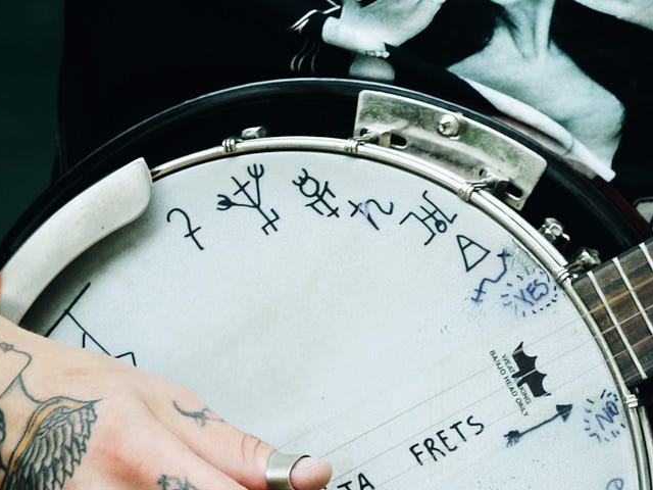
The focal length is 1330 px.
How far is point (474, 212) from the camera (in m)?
0.552
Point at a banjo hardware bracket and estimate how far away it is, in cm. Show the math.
Position in the image: (450, 144)
Edge pixels: (357, 105), (537, 180)
Size in the image = √((537 − 357)² + (180 − 105)²) = 195 px
Real size ≈ 8.2 cm
Depth = focal length × real size ÷ size in the image = 1330 × 8.2 ÷ 195 = 55.9 cm
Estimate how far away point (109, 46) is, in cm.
63.7
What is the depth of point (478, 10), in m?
0.612
